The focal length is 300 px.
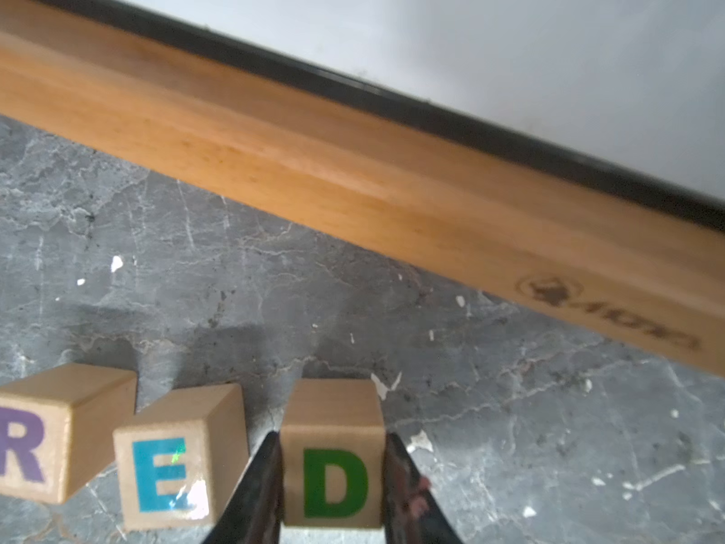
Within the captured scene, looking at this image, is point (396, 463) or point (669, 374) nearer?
point (396, 463)

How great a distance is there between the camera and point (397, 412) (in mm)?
116

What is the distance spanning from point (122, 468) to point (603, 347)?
0.16m

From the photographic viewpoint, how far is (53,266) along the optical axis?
11.1cm

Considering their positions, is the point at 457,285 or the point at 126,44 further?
the point at 457,285

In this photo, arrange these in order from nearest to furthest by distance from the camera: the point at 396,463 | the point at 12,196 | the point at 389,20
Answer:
1. the point at 389,20
2. the point at 396,463
3. the point at 12,196

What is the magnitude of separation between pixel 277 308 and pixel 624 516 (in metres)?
0.15

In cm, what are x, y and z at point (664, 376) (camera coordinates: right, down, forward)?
(10.8, 3.5, 11.9)

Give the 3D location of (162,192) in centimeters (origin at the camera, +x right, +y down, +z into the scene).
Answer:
(-7.8, -2.9, 11.2)

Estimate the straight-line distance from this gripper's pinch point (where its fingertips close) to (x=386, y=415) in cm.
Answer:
2.6

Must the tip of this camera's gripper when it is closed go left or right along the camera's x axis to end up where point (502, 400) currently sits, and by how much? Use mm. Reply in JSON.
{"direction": "right", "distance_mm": 58}

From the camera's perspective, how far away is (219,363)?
114 millimetres

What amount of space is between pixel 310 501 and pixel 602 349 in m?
0.11

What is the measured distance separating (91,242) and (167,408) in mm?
70

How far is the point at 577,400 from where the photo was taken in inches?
4.64

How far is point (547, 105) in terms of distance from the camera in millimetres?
55

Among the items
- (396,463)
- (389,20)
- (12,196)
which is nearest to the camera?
(389,20)

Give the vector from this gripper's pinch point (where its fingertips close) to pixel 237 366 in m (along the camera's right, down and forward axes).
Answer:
(-0.041, -0.017, 0.019)

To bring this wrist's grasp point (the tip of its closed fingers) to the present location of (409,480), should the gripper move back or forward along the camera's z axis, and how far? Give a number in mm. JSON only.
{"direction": "back", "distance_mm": 22}

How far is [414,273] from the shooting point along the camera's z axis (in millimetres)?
115

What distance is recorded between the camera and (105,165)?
111mm

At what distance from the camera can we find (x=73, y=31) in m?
0.06

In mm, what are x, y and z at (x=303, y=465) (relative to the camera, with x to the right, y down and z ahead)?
(-17, 50, 83)

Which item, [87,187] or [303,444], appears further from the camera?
[87,187]

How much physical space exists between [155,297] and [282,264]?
52 millimetres

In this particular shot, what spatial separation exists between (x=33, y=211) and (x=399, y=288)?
5.79 inches

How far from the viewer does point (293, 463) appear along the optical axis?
0.274ft
